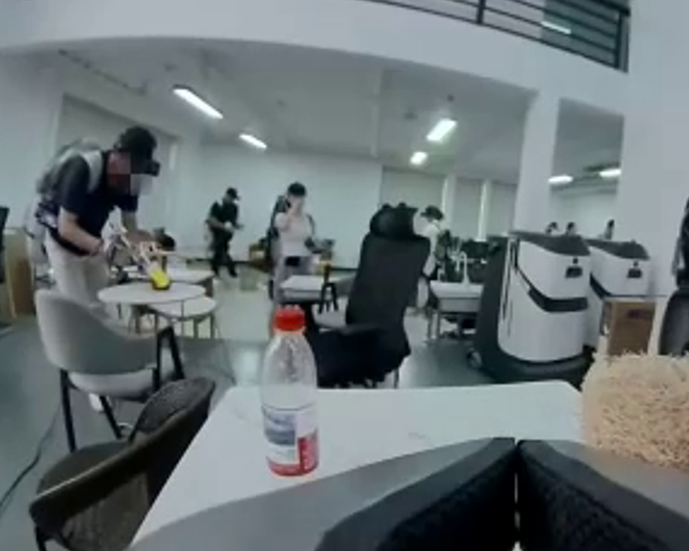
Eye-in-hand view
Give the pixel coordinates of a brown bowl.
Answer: Not in this picture.
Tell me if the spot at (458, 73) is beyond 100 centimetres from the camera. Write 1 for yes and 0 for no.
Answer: 1
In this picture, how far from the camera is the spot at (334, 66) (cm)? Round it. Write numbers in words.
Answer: Three hundred twenty-one centimetres.
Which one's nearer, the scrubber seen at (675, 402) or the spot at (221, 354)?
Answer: The scrubber seen at (675, 402).
